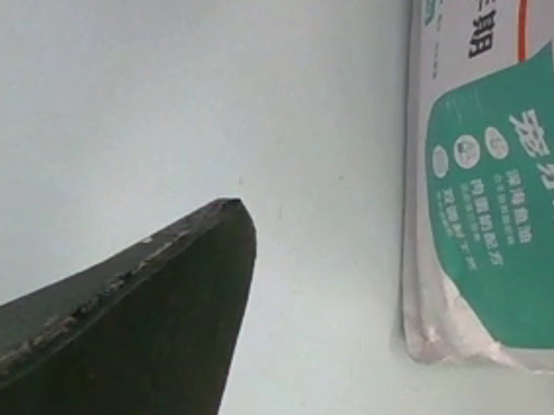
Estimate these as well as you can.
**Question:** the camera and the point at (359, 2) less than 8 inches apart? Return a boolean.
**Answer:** false

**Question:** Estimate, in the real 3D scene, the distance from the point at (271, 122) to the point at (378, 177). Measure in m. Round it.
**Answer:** about 0.05 metres

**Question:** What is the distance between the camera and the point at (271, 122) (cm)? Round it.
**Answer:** about 35 centimetres

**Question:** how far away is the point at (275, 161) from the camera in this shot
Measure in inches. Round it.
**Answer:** about 14 inches

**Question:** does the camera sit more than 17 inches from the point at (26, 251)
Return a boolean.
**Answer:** false

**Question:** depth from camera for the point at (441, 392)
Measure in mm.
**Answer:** about 365 millimetres

